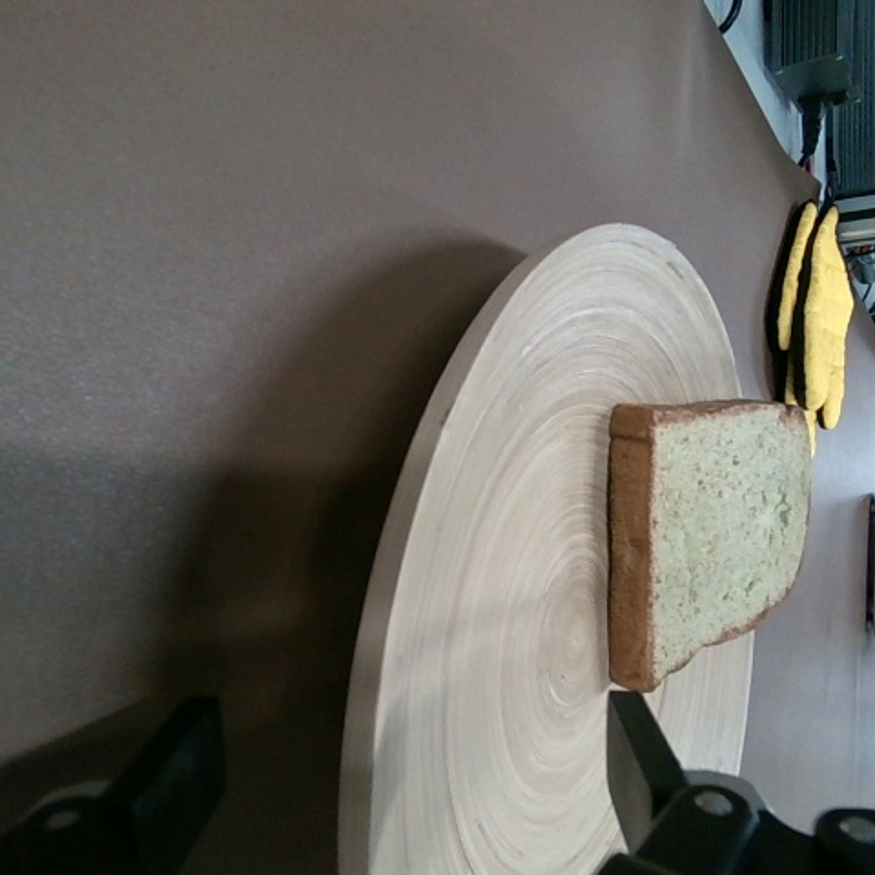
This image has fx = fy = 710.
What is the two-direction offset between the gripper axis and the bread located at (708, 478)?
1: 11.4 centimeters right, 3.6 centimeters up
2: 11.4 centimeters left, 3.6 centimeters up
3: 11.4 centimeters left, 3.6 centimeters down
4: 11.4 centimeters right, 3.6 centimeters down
1
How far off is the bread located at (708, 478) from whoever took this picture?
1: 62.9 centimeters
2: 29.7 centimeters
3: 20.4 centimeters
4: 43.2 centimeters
2
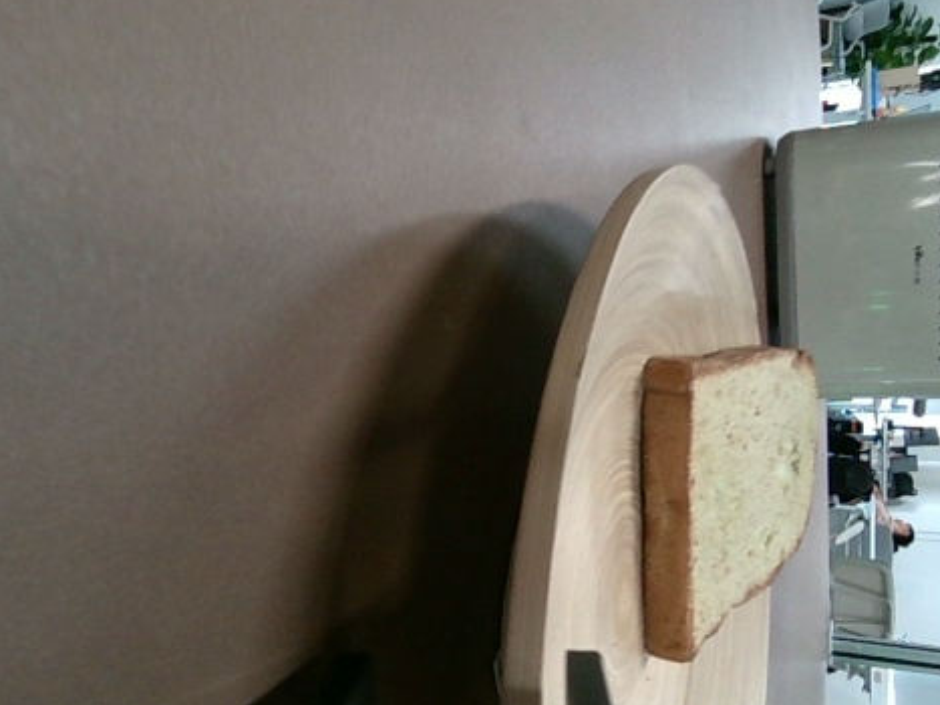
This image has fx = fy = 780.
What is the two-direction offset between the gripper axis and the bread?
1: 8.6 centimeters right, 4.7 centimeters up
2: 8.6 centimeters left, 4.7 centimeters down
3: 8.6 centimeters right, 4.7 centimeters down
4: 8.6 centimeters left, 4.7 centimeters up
1
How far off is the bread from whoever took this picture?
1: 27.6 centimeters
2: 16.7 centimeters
1
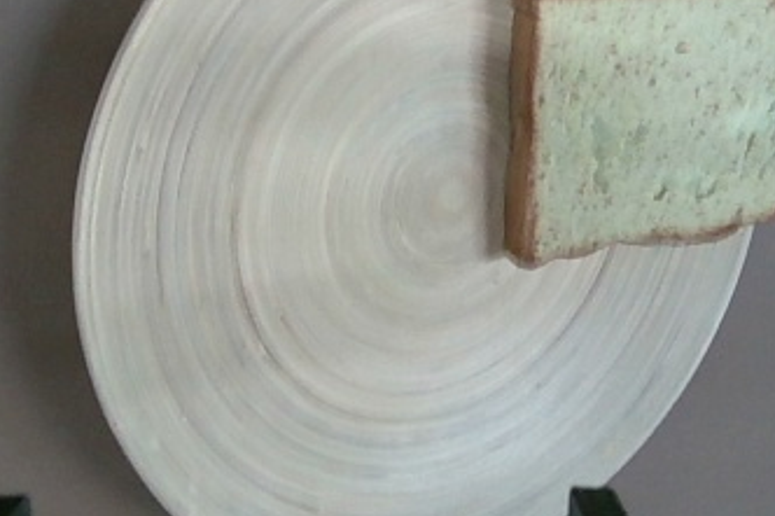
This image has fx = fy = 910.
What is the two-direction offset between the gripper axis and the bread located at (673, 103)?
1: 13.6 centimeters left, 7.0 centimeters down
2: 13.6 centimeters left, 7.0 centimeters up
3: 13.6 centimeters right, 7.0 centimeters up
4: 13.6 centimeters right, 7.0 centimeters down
3
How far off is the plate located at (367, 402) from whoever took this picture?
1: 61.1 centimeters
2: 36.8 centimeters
2
